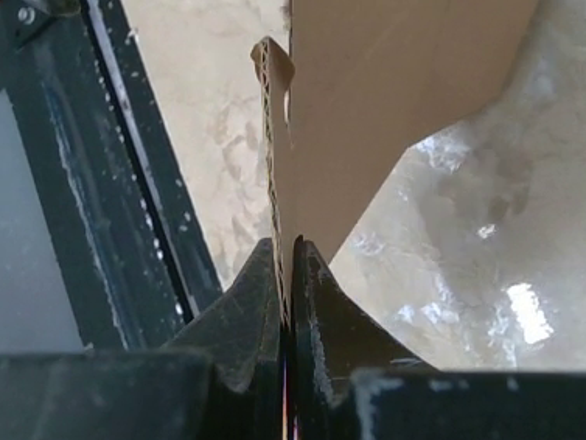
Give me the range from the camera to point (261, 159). 393 millimetres
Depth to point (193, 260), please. 437 millimetres
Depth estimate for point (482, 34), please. 238 millimetres
